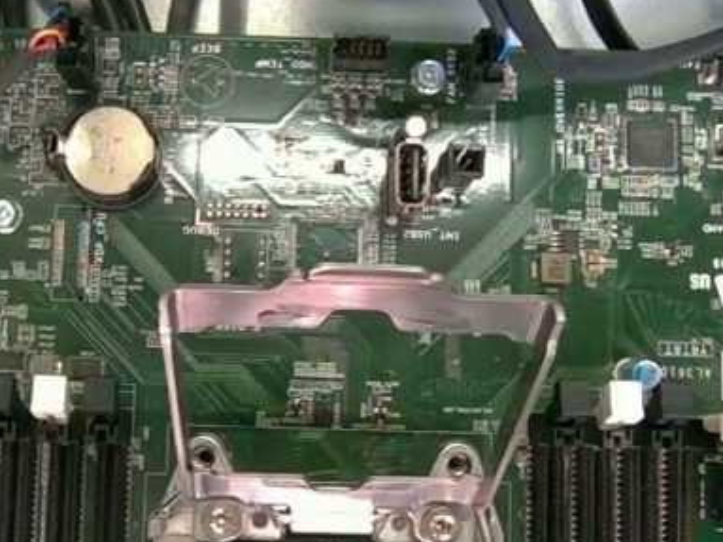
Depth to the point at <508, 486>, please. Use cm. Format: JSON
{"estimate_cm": 16.4}
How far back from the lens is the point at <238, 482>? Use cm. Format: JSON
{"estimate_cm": 15.4}
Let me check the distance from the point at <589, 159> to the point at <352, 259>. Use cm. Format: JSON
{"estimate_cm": 6.0}
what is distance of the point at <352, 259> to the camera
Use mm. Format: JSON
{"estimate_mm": 170}
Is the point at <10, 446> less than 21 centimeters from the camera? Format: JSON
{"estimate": true}
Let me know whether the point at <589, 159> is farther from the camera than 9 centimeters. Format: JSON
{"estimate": true}
